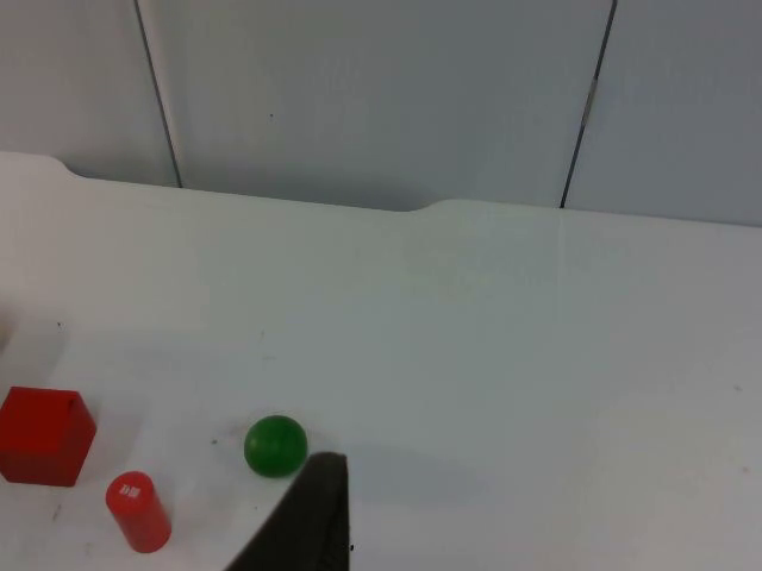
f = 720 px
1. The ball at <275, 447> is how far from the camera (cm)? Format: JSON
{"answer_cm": 50.4}
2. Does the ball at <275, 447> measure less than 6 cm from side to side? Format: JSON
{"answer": true}
